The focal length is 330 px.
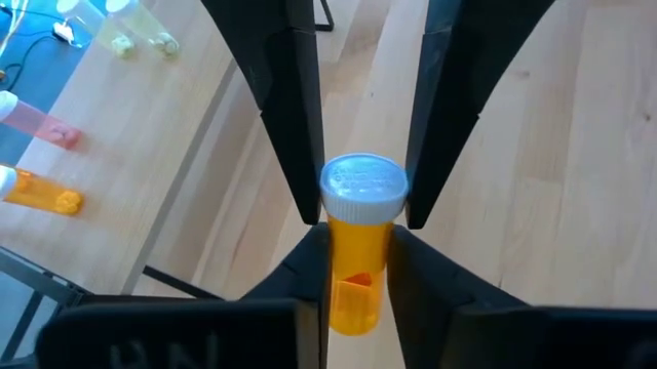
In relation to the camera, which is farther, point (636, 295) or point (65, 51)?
point (65, 51)

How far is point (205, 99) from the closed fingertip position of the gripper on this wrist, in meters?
0.25

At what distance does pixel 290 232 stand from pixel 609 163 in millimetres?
344

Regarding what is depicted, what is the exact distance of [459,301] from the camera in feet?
0.20

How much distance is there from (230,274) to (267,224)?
7.3 cm

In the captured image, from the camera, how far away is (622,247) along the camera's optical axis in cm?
30.4

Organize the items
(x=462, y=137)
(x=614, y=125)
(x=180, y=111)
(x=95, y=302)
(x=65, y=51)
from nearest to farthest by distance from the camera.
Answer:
1. (x=462, y=137)
2. (x=95, y=302)
3. (x=180, y=111)
4. (x=614, y=125)
5. (x=65, y=51)

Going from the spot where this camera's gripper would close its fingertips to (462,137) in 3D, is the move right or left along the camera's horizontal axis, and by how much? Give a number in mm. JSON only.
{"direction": "right", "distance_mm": 23}

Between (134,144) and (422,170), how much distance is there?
0.995 feet

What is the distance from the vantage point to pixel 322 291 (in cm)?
7.3

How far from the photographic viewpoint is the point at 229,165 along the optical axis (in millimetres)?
452

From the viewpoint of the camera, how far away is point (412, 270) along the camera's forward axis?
8.0cm

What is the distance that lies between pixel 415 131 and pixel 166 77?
31.4 centimetres

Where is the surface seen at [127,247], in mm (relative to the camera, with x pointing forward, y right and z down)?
(270, -166, 49)

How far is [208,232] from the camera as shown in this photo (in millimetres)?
425

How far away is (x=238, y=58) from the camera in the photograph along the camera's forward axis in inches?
3.02

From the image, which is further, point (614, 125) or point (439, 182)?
point (614, 125)

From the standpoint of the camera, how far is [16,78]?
1.87 m

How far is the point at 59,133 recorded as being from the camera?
0.32m

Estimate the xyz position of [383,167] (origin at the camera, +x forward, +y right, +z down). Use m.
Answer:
(0.103, 0.016, -0.006)

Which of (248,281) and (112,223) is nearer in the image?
(112,223)

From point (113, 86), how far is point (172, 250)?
20.8 cm

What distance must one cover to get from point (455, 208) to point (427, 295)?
30.4cm

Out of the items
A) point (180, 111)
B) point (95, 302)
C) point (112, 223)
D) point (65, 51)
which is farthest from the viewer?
point (65, 51)

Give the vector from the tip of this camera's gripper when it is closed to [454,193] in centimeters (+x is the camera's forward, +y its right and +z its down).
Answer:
(25.1, 12.4, -1.4)

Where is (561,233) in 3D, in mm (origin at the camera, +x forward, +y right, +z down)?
(321, 224, 44)

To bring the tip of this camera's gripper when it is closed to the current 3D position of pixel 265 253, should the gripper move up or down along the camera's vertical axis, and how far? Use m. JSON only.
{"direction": "down", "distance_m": 0.059}
